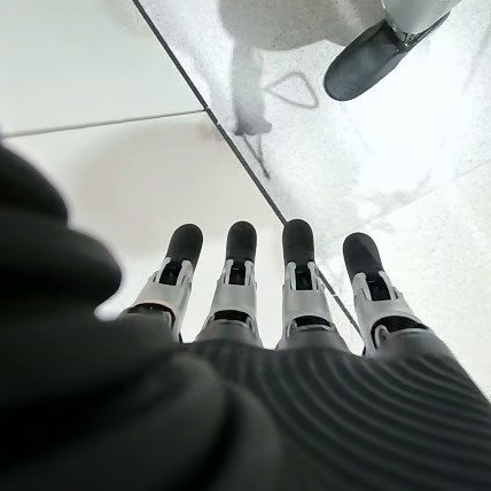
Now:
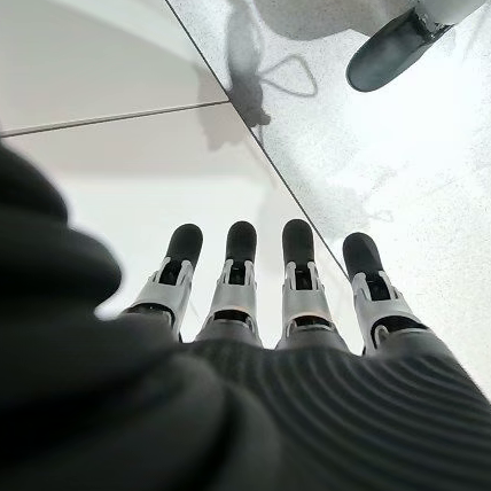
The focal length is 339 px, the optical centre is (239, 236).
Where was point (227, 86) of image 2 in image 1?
[206, 94]
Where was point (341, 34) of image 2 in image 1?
[317, 44]
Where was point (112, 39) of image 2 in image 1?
[74, 47]
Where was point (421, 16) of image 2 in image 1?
[391, 26]
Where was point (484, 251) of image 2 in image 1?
[466, 260]
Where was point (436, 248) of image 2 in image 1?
[418, 257]
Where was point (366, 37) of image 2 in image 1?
[341, 47]
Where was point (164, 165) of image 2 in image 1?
[125, 175]
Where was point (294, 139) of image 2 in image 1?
[273, 148]
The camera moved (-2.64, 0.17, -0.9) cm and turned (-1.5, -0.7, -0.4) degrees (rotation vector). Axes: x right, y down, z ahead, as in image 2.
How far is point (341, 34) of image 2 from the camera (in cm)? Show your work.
In image 1: (317, 44)
Lens distortion: small
Without the rotation = (317, 44) rotated by (1.5, 0.7, 0.4) degrees = (324, 32)
Disparity in x = 324 - 341 = -17 px
Pixels from centre = 324 - 239 = 85 px
Depth = (focal length * move right - pixels from centre * move ahead) / disparity = (339 * (-2.64) - 85 * (-0.9)) / (-17) = (-894.96 - (-76.5)) / (-17) = -818.46 / (-17) = 48.1 cm
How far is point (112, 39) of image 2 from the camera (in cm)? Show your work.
In image 1: (74, 47)
Lens distortion: small
Without the rotation = (74, 47) rotated by (1.5, 0.7, 0.4) degrees = (78, 35)
Disparity in x = 78 - 112 = -34 px
Pixels from centre = 78 - 239 = -161 px
Depth = (focal length * move right - pixels from centre * move ahead) / disparity = (339 * (-2.64) - (-161) * (-0.9)) / (-34) = (-894.96 - 144.9) / (-34) = -1039.86 / (-34) = 30.6 cm
